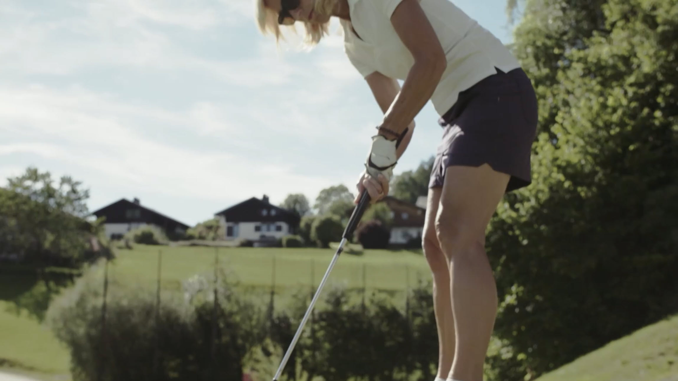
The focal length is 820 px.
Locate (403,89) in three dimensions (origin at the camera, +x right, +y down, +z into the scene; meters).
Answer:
(0.23, -0.36, 2.91)

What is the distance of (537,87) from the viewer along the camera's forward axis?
2323 cm

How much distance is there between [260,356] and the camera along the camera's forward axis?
44.0 m

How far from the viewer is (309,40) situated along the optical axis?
133 inches

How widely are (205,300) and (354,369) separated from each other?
8991 millimetres

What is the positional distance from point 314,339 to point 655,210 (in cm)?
2850

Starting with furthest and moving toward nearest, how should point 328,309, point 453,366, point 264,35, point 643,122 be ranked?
point 328,309 → point 643,122 → point 264,35 → point 453,366

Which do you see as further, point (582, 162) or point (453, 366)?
point (582, 162)

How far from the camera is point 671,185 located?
19.1m

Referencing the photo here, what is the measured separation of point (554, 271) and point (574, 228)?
3.89ft

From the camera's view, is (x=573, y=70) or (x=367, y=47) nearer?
(x=367, y=47)

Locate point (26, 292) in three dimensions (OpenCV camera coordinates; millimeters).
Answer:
(-20875, 6837, 54594)

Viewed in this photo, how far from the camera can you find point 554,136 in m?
23.2

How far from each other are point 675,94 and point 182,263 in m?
40.9

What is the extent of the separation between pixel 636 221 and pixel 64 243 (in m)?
46.6

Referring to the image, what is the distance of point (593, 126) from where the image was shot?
1962cm

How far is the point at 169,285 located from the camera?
47406 mm

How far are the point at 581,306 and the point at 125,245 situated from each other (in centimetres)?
4639

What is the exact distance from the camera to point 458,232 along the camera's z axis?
9.04 ft

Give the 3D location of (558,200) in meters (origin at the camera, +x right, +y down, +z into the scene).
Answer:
(5.43, 0.25, 20.23)

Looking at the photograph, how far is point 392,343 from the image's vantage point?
4412 cm

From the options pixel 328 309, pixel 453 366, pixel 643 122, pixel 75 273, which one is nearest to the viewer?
pixel 453 366

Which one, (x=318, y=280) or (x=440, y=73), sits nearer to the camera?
(x=440, y=73)
